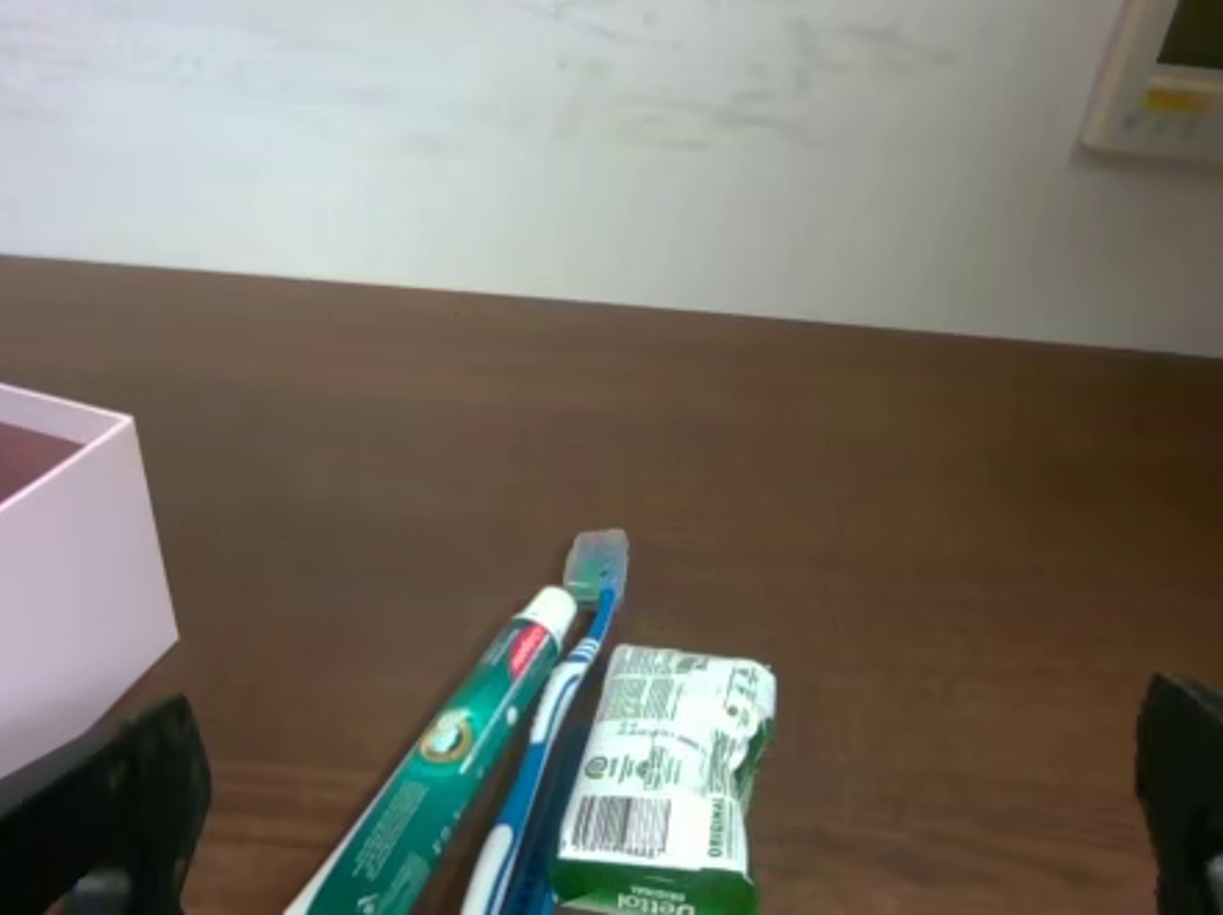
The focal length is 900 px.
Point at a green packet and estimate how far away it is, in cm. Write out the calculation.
Pixel: (653, 841)
Endpoints: (578, 775), (750, 792)
Span in pixels = sqrt((750 - 578)^2 + (792 - 775)^2) = 173 px
Physical span: about 4.9 cm
Distance from the camera = focal length * physical span / span in pixels = 900 * 4.9 / 173 = 25.5 cm
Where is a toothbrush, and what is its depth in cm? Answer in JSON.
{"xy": [597, 558], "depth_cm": 36.4}
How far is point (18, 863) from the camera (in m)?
0.064
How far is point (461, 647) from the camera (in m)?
0.334
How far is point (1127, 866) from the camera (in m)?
0.283
